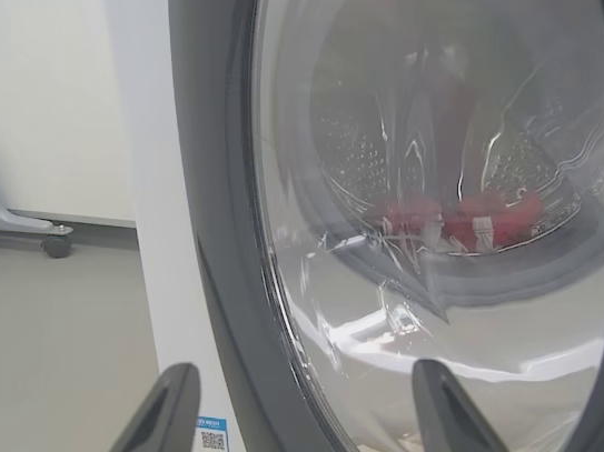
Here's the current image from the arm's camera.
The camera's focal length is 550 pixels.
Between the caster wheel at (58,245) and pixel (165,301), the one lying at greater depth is the caster wheel at (58,245).
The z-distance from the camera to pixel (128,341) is 890 mm.
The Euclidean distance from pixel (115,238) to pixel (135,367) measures 467 mm.
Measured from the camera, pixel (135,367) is 829 mm away.
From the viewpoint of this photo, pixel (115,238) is 1223 mm away.
